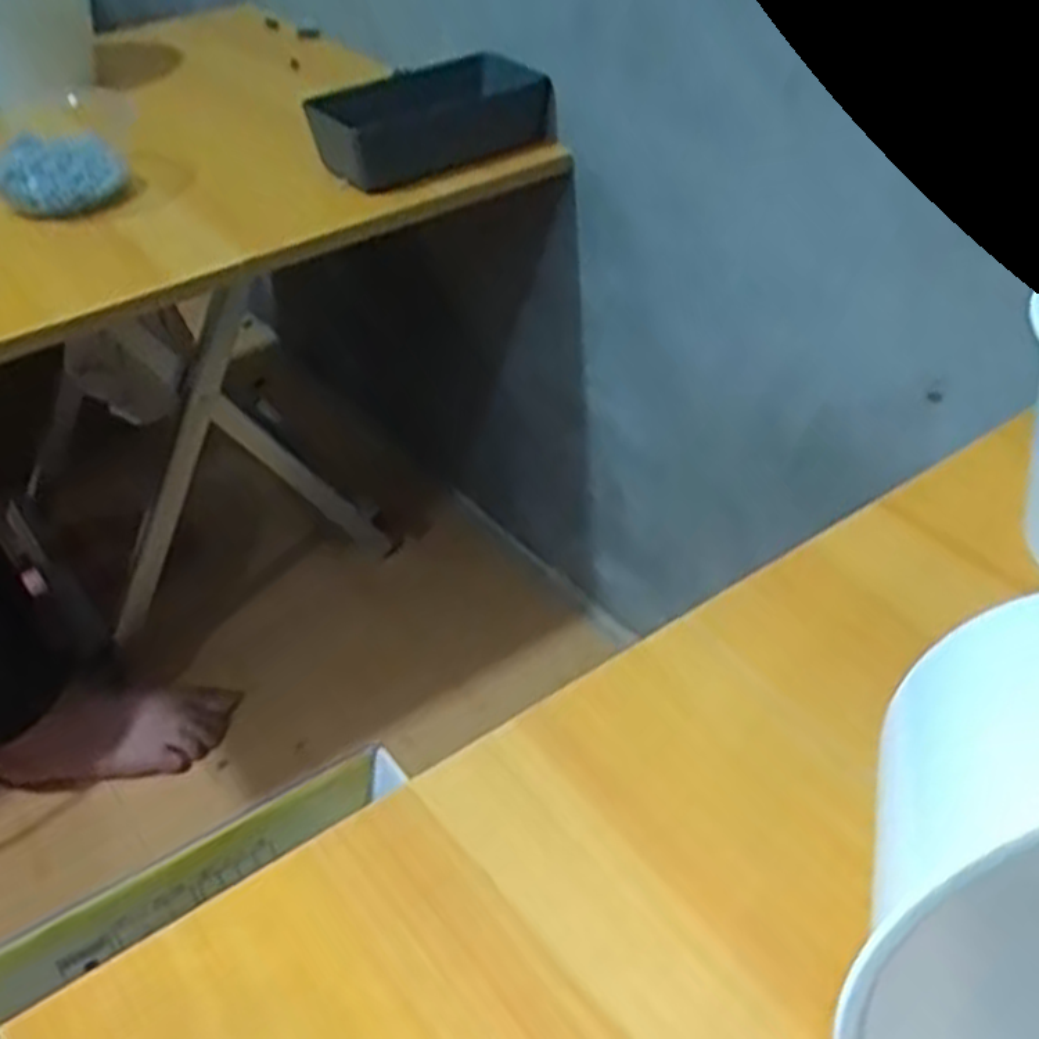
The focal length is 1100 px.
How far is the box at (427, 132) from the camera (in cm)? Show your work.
Edges: (320, 153), (552, 83)
Actual size ~ 19.0 cm
Size in pixels = sqrt((552 - 320)**2 + (153 - 83)**2) = 242 px
Distance from the camera = focal length * actual size / size in pixels = 1100 * 19.0 / 242 = 86.4 cm
